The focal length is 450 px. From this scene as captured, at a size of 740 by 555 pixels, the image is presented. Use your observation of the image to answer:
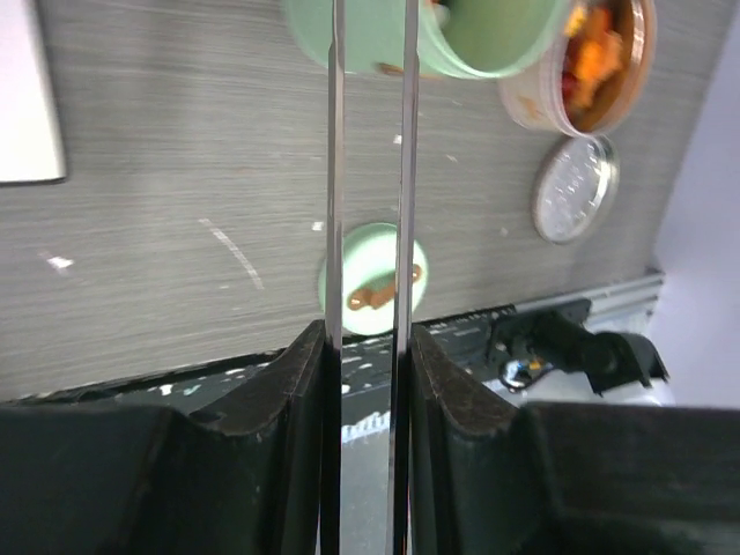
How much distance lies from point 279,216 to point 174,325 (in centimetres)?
12.1

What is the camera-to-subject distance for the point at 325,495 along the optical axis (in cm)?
11.3

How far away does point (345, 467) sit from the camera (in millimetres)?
523

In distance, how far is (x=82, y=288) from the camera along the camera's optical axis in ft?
1.034

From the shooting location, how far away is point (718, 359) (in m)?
0.723

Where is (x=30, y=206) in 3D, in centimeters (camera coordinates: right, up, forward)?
(-21.4, 4.6, 28.2)

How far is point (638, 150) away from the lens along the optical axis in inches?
23.67

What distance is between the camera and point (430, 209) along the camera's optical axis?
45.2 centimetres

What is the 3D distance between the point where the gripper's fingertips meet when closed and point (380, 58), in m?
0.192

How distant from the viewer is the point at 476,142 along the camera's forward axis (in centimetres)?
45.0

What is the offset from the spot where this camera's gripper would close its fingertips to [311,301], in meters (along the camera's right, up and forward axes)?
(-0.052, -0.003, 0.270)

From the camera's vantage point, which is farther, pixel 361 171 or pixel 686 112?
pixel 686 112

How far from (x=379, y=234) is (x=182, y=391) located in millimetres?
218

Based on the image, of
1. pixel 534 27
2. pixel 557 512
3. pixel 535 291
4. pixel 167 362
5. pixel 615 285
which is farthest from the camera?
pixel 615 285

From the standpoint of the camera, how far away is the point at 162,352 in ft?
1.190

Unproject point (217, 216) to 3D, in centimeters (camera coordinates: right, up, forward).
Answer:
(-11.6, 4.8, 34.5)

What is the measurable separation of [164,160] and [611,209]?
562 mm

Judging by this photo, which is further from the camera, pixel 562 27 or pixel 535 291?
pixel 535 291

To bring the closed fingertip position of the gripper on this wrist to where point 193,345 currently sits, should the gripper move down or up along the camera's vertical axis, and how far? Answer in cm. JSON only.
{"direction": "down", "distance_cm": 3.7}

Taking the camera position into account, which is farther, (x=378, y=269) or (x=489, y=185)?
(x=489, y=185)

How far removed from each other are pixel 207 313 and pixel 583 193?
0.466 meters

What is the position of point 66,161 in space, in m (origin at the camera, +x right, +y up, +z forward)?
(-0.192, 0.075, 0.283)

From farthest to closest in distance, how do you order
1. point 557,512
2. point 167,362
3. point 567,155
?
1. point 567,155
2. point 167,362
3. point 557,512

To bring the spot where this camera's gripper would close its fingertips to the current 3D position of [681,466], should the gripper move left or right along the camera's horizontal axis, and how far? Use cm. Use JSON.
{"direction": "right", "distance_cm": 2.5}

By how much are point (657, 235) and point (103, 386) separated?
83.5 cm

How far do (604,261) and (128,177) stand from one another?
0.618 meters

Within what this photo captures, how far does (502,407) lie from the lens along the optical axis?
0.080 meters
